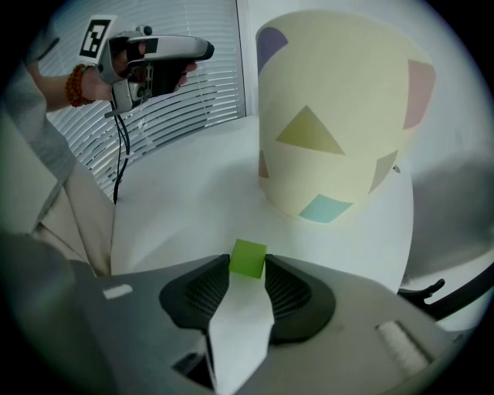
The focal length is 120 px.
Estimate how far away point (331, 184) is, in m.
0.087
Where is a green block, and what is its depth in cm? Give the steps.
Location: (248, 255)
Edge pixels: (244, 276), (251, 242)
Span in pixels = sqrt((251 - 244)^2 + (276 - 242)^2) = 35 px
Actual span: about 3.3 cm
Distance from the camera = focal length * actual span / span in pixels = 120 * 3.3 / 35 = 11.3 cm
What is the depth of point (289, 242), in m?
0.132
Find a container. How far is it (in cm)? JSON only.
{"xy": [340, 116], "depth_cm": 5.0}
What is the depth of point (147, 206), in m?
0.181
